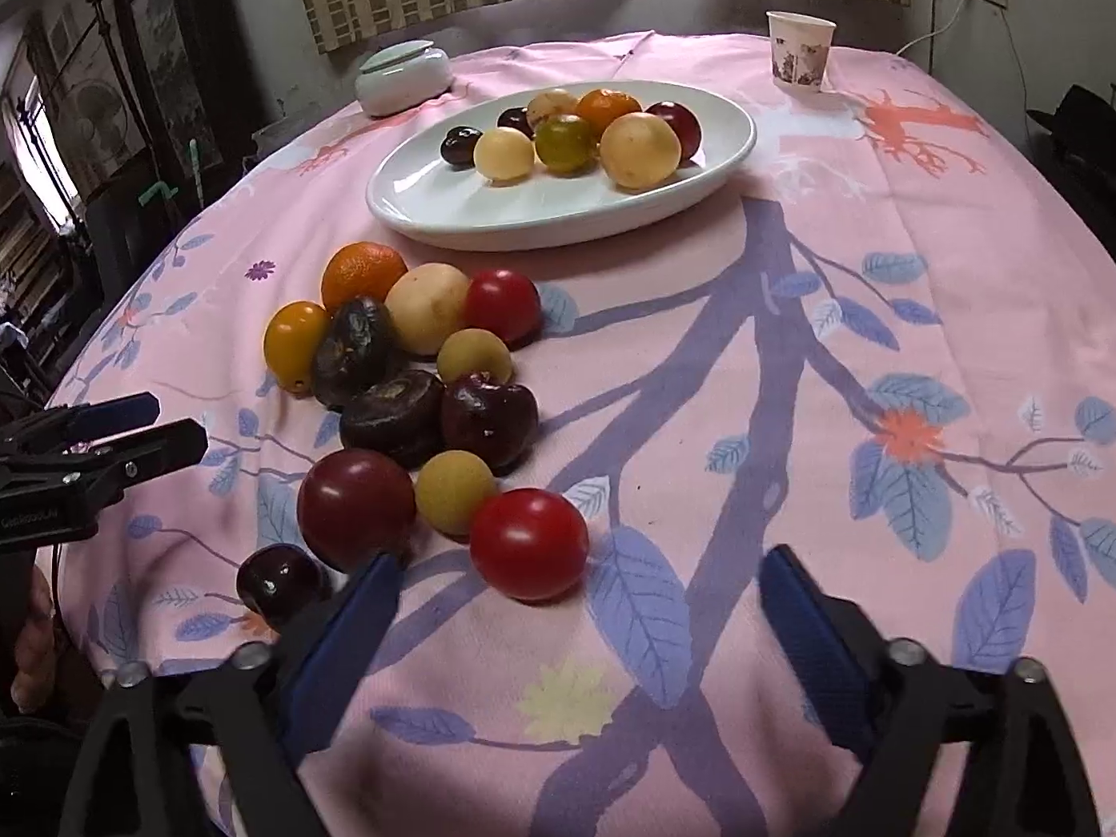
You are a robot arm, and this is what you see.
Which way, right or left, should the paper cup be shifted to be centred horizontally in the image?
Answer: left
Is a finger opening of 0.06 metres too small for the red tomato at [527, 537]? Return a boolean.
Answer: false
Locate the red tomato at [527, 537] first; is the paper cup on its left or right side in the image?
Answer: right
Someone wants to drag the white oval plate at [438, 203] to the paper cup. Do they drag it right or left in the picture?
Answer: right
